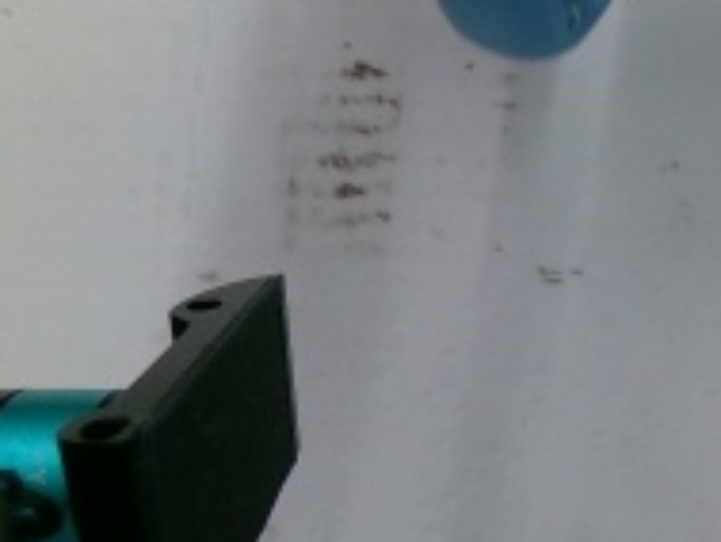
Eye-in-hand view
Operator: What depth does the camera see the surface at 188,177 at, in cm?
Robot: 32.9cm.
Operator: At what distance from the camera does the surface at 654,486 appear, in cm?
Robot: 28.0cm.
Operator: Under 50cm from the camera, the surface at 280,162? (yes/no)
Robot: Yes.
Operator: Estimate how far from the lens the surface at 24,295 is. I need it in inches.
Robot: 13.3in.
